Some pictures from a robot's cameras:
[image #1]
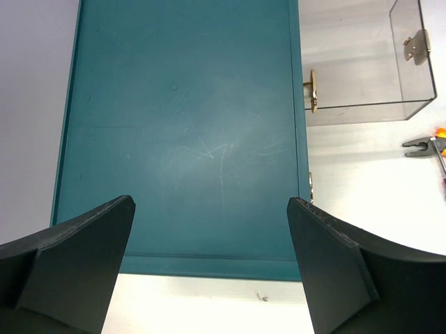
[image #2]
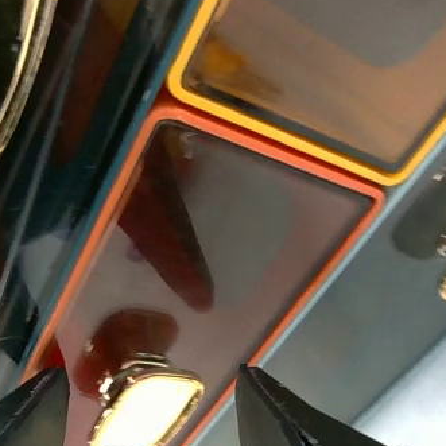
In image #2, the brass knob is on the left.
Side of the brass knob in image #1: right.
